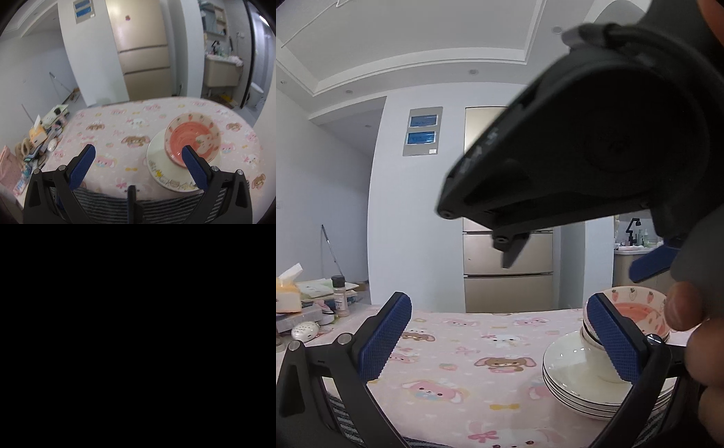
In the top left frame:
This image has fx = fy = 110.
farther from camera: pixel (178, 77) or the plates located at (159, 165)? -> Probably pixel (178, 77).
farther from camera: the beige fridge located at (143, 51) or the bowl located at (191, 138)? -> Probably the beige fridge.
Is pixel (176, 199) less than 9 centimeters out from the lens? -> No
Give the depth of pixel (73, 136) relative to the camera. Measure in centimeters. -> 42.0 centimeters.
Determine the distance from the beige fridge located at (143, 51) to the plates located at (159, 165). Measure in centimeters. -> Close to 101.6 centimeters.
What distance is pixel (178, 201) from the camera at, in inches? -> Maybe 6.4 inches.
